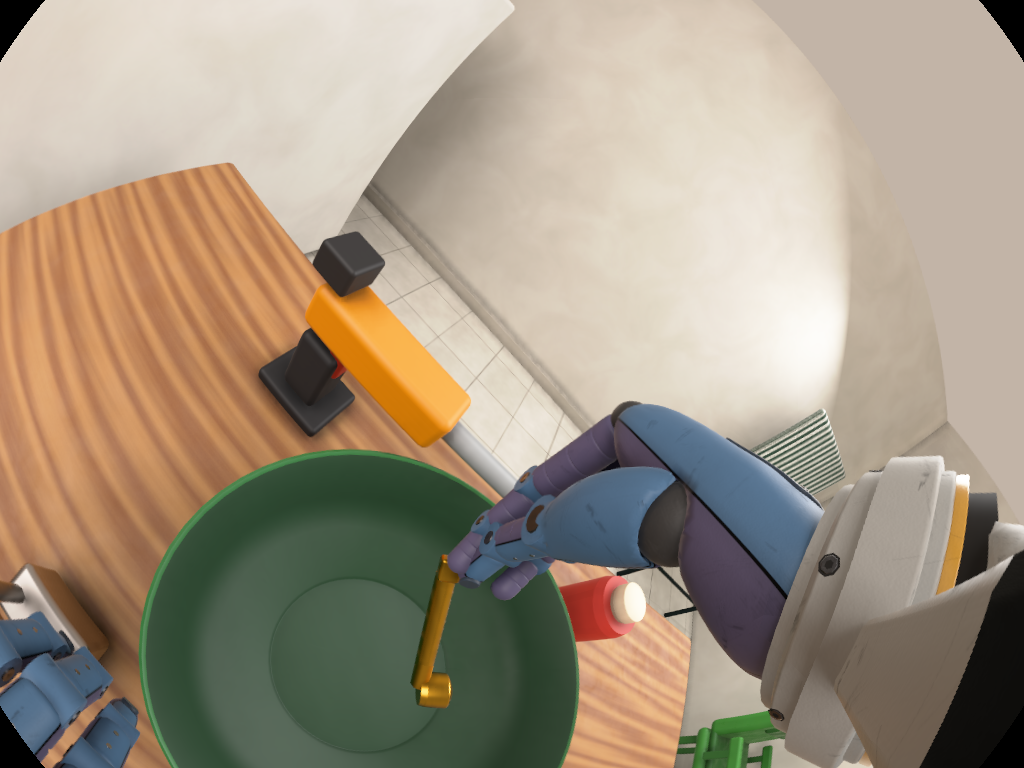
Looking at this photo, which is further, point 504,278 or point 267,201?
point 504,278

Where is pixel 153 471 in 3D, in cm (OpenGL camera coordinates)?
(-36.9, -9.0, -23.8)

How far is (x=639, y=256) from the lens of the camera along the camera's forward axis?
71.48 inches

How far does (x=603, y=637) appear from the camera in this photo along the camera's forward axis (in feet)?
1.352

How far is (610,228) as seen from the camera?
1.794 m

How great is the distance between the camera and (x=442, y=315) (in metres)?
2.040

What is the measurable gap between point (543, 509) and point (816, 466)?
99.23 inches

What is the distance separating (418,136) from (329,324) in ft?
7.041

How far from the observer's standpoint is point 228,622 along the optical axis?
20.8 centimetres

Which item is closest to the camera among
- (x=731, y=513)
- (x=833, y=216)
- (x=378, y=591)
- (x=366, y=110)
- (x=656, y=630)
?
(x=731, y=513)

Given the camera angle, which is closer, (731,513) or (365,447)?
(731,513)

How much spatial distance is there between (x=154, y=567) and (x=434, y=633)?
0.992 feet

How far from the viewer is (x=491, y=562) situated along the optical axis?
15.2 centimetres

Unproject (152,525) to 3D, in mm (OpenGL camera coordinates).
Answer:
(-354, -139, -213)

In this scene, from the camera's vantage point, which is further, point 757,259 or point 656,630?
point 757,259

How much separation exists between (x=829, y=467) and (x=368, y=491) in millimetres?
2576

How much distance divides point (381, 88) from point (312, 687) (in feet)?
4.906

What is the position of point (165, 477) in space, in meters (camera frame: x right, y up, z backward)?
(-0.358, -0.097, -0.246)

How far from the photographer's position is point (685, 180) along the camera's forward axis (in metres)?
1.528

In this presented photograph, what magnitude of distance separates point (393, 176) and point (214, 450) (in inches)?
89.05

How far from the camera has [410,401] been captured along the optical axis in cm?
32.4

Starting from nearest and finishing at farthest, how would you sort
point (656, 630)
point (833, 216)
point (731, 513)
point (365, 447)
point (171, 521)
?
point (731, 513) → point (171, 521) → point (365, 447) → point (656, 630) → point (833, 216)

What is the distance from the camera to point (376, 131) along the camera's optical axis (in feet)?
3.657
